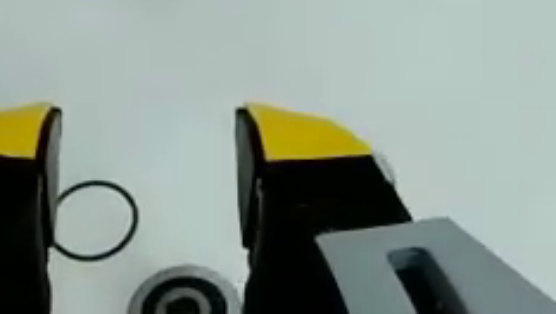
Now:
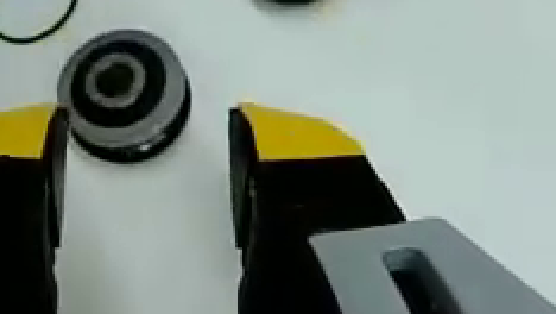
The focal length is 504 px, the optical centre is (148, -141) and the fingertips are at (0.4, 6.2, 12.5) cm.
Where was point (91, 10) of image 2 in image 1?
[151, 235]
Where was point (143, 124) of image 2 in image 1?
out of view
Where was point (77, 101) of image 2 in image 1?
out of view
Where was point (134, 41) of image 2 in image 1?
[199, 278]
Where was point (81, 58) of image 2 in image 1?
[151, 288]
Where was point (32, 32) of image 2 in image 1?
[93, 251]
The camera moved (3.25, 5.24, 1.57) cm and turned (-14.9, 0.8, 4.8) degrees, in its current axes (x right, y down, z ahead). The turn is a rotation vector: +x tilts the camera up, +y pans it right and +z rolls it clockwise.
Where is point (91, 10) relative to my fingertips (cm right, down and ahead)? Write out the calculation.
In image 1: (151, 235)
Lens distortion: too large to triangulate
Depth by eye ≈ 19.4 cm
Right of the camera ≈ -2.3 cm
Down from the camera ≈ 6.0 cm
Offset = (right, down, depth) − fingertips = (-2.3, 6.0, 19.4) − (0.4, 6.2, 12.5) = (-2.7, -0.2, 6.9) cm
Would closing now pinch that exact spot? no
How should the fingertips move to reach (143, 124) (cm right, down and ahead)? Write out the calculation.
In image 1: out of view, so can't triangulate
Depth by eye ≈ 13.5 cm
Right of the camera ≈ -0.1 cm
Down from the camera ≈ 7.9 cm
Offset = (right, down, depth) − fingertips = (-0.1, 7.9, 13.5) − (0.4, 6.2, 12.5) = (-0.5, 1.7, 1.0) cm
Would closing now pinch that exact spot? maybe
